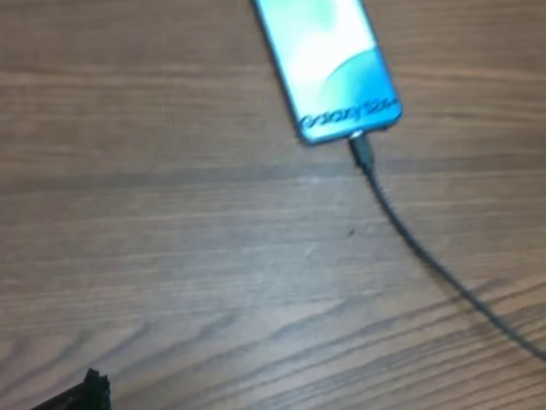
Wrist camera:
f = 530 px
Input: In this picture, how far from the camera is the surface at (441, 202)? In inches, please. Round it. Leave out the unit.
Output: 14
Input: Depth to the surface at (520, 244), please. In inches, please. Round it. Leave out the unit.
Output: 14
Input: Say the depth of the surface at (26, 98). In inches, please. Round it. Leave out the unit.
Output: 14
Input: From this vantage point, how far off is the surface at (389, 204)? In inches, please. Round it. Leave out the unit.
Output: 14
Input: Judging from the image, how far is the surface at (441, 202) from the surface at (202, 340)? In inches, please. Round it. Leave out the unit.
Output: 7
